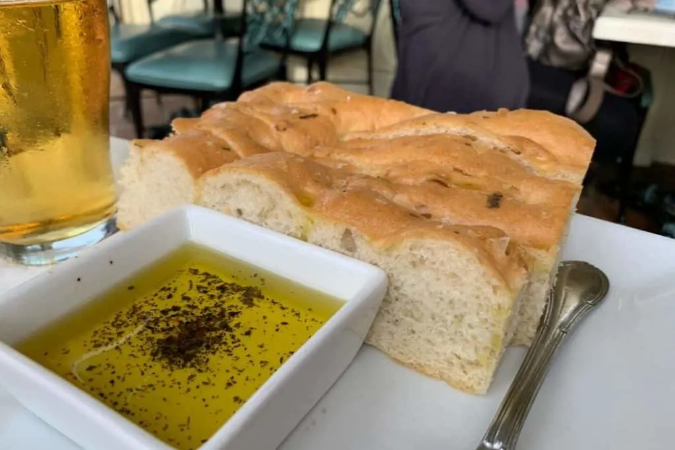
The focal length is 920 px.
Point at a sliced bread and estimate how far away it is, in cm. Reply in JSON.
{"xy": [400, 242], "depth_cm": 23.6}
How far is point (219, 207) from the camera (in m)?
0.267
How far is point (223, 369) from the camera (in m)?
0.222
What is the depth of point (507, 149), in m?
0.288
